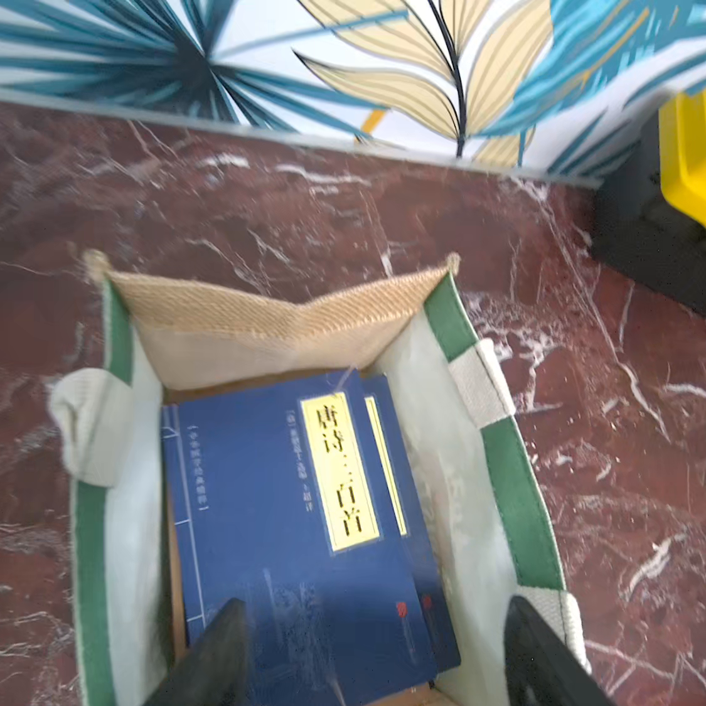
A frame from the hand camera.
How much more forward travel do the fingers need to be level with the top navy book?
116 mm.
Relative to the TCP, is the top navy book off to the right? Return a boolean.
False
